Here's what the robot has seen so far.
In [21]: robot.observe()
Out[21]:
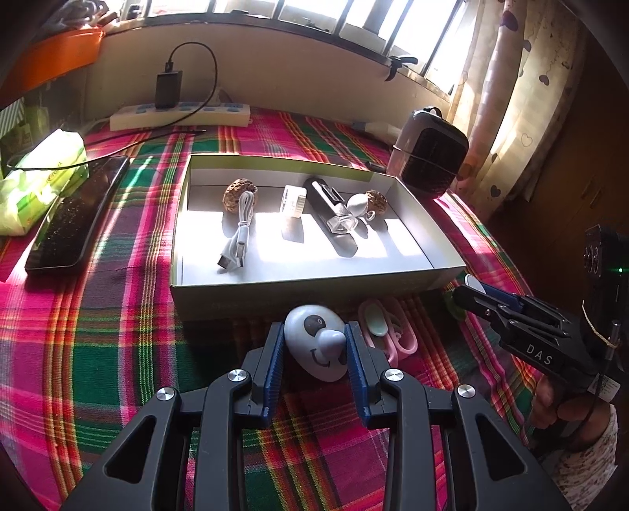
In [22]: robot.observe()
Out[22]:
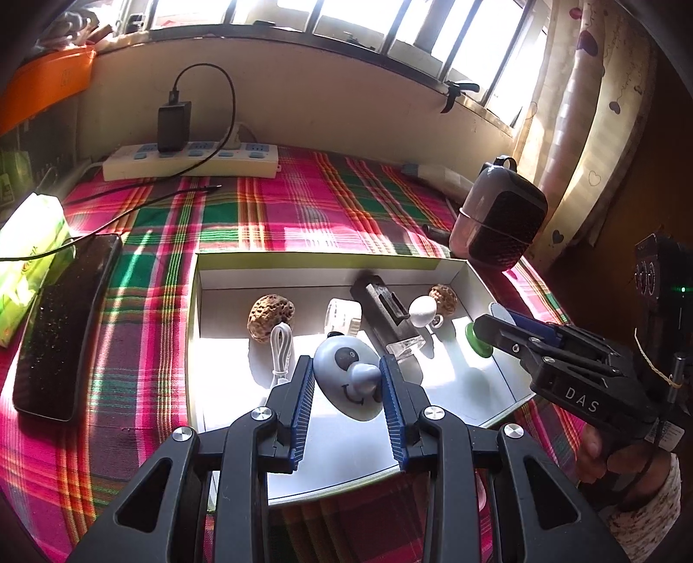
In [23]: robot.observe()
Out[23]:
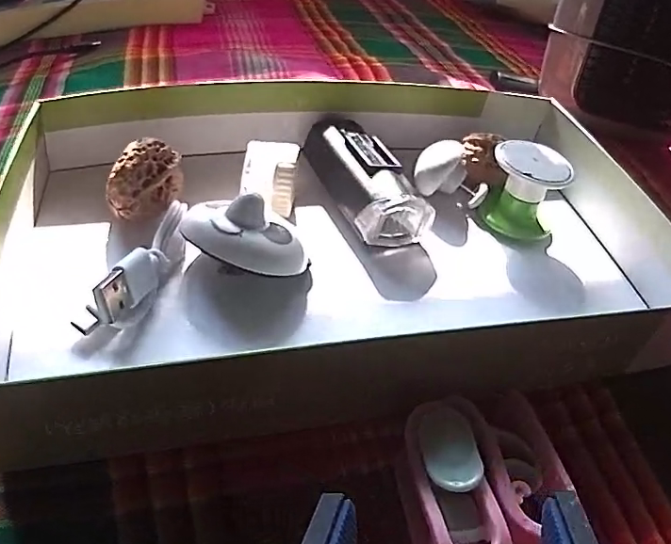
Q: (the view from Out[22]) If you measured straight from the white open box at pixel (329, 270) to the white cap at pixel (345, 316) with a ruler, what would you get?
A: The distance separating the white open box at pixel (329, 270) and the white cap at pixel (345, 316) is roughly 4.8 cm.
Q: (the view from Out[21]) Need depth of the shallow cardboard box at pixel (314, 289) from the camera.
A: The range from the camera to the shallow cardboard box at pixel (314, 289) is 14.0 cm.
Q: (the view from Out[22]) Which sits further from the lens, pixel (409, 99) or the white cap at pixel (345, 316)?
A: For the white cap at pixel (345, 316) versus pixel (409, 99), the deeper object is pixel (409, 99).
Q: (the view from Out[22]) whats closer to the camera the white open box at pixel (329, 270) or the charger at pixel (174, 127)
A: Of the white open box at pixel (329, 270) and the charger at pixel (174, 127), the one in front from the camera's view is the white open box.
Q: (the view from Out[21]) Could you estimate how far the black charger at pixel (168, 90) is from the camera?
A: Looking through the camera, the black charger at pixel (168, 90) is about 26.1 cm away.
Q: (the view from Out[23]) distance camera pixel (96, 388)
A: Seen from the camera, pixel (96, 388) lies at a depth of 12.1 cm.
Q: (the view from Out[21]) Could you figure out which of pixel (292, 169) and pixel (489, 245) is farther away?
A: Comparing how far pixel (292, 169) and pixel (489, 245) are from the camera, the farther is pixel (489, 245).
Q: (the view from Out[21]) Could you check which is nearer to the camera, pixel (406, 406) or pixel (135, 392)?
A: Of pixel (406, 406) and pixel (135, 392), the lower depth value goes to pixel (406, 406).
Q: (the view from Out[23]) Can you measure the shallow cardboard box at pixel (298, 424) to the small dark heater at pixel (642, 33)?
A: The Euclidean distance from the shallow cardboard box at pixel (298, 424) to the small dark heater at pixel (642, 33) measures 29.0 cm.
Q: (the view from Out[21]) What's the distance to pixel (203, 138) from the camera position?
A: The z-distance from the camera to pixel (203, 138) is 28.3 cm.
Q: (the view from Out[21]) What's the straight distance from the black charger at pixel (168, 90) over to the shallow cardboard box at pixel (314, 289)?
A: From the black charger at pixel (168, 90) to the shallow cardboard box at pixel (314, 289) it is 40.1 cm.
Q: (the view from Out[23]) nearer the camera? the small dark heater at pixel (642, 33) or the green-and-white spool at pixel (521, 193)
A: In the comparison between the small dark heater at pixel (642, 33) and the green-and-white spool at pixel (521, 193), the closer to the camera is the green-and-white spool.
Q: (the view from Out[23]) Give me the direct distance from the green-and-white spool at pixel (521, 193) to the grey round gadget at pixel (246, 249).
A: Straight-line distance, the green-and-white spool at pixel (521, 193) to the grey round gadget at pixel (246, 249): 11.6 cm.
